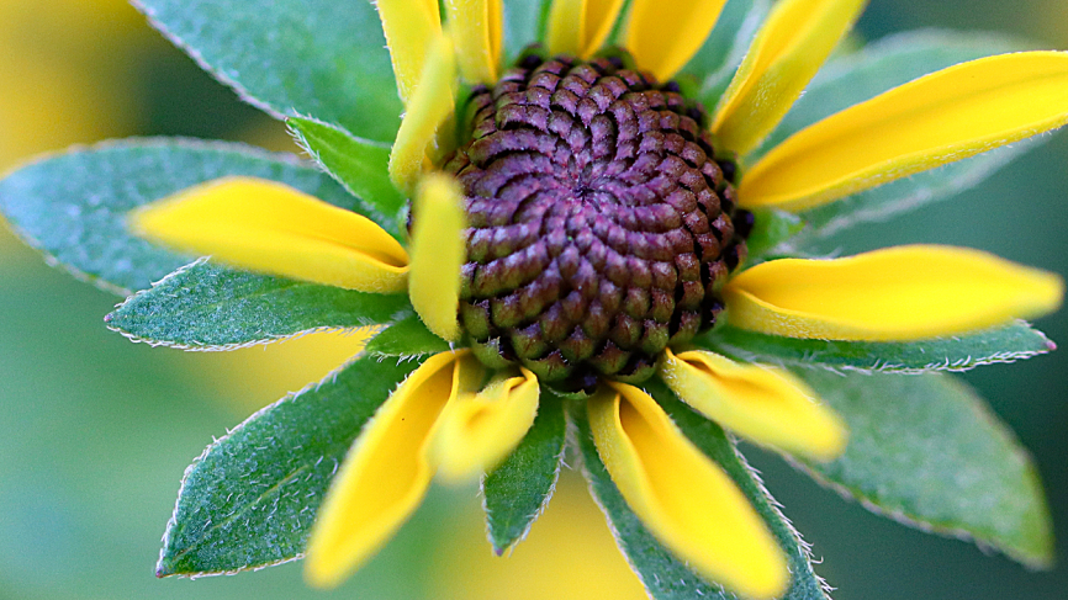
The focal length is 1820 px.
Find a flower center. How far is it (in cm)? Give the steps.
Pixel: (590, 221)
Endpoints: (582, 62), (595, 385)
Apparent size = sqrt((595 - 582)**2 + (385 - 62)**2) = 323 px
Actual size ~ 1.4 cm
Depth = focal length * actual size / apparent size = 1820 * 1.4 / 323 = 7.9 cm
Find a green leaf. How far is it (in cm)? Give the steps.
Pixel: (122, 184)
Endpoints: (9, 222), (322, 174)
Apparent size = sqrt((322 - 9)**2 + (222 - 174)**2) = 317 px
Actual size ~ 1.5 cm
Depth = focal length * actual size / apparent size = 1820 * 1.5 / 317 = 8.6 cm
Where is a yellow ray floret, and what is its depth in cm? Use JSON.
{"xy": [940, 123], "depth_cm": 7.7}
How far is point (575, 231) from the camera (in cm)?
7.6
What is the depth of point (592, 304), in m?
0.08
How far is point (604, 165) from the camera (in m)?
0.08
